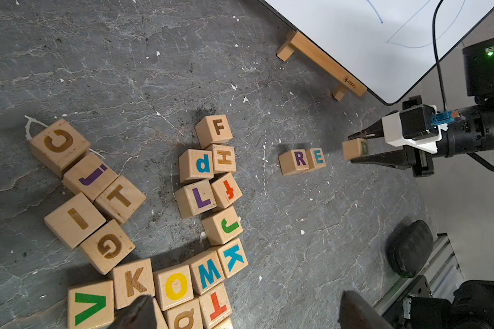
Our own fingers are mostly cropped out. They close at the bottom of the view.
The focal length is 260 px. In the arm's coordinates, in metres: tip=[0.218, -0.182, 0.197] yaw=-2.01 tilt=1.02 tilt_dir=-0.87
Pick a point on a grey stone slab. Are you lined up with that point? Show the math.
Grey stone slab: pixel (103, 36)
Where the gripper would land if it went straight down: (132, 296)
Offset right in the picture ≈ -0.076 m
Offset up in the picture ≈ 0.247 m
Picture right, in the arm's axes = (cos(yaw), sin(yaw)) = (cos(-2.01), sin(-2.01)) = (-0.425, -0.905)
Picture up, in the arm's axes = (-sin(yaw), cos(yaw)) = (0.905, -0.425)
Move = offset right · picture right + offset up · picture up = -0.076 · (-0.425, -0.905) + 0.247 · (0.905, -0.425) = (0.256, -0.036) m
New position = tip + move = (0.218, -0.182) + (0.256, -0.036) = (0.474, -0.218) m
Length of the move = √(0.256² + (-0.036)²) = 0.259 m
Lined up (within 0.02 m)? 0.259 ≥ 0.02, so no
